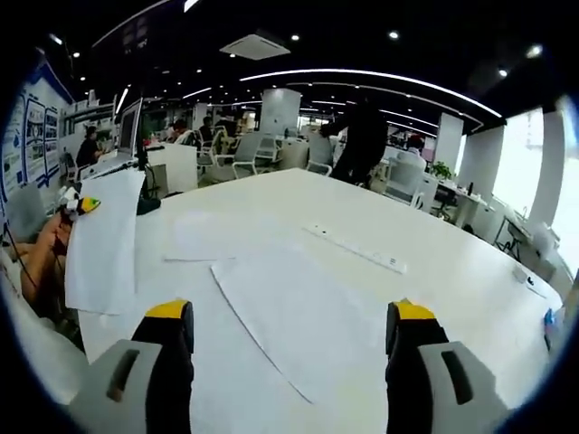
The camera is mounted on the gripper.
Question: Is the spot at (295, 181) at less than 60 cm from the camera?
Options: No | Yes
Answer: No

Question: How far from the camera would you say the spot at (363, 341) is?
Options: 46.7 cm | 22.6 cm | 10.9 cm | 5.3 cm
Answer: 22.6 cm

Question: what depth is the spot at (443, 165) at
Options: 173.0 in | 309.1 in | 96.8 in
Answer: 96.8 in

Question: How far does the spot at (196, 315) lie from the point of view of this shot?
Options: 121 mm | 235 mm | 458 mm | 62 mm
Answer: 235 mm

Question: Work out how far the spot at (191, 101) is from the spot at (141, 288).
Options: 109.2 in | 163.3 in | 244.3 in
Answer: 244.3 in

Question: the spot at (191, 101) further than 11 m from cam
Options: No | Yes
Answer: No

